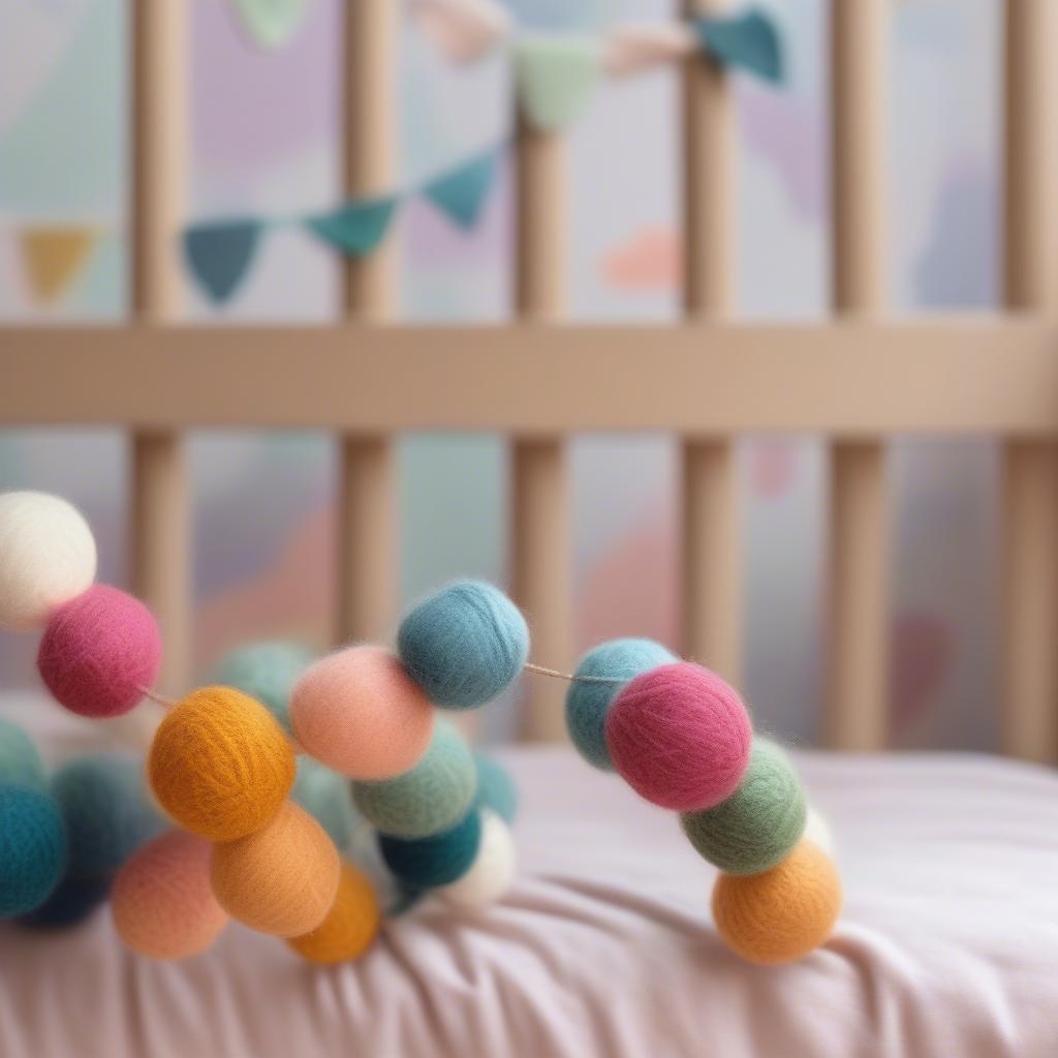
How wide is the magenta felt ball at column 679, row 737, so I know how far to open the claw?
26 millimetres

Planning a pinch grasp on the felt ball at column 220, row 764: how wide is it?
25 millimetres

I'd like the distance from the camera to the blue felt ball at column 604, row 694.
343 millimetres

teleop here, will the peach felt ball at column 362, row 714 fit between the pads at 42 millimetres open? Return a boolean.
true

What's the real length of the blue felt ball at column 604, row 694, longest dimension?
23 millimetres

